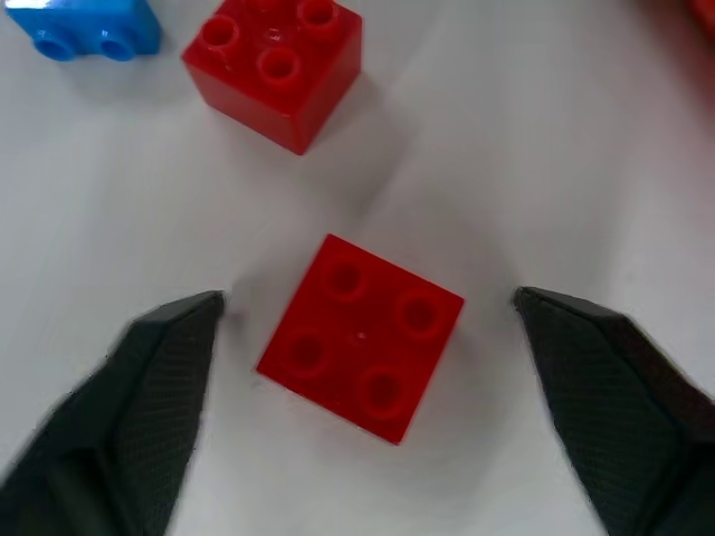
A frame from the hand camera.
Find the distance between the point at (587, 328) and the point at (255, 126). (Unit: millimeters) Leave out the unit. 88
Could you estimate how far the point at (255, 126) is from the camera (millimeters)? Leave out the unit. 112
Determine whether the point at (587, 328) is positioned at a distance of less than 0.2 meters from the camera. yep
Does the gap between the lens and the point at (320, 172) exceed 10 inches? nope
